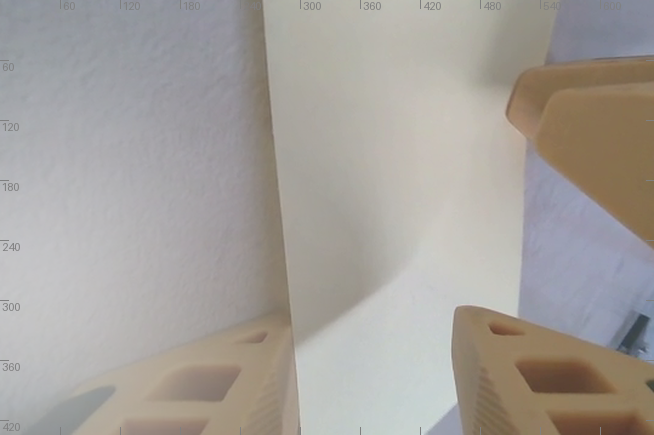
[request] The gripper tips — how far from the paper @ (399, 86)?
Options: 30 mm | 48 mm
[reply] 48 mm
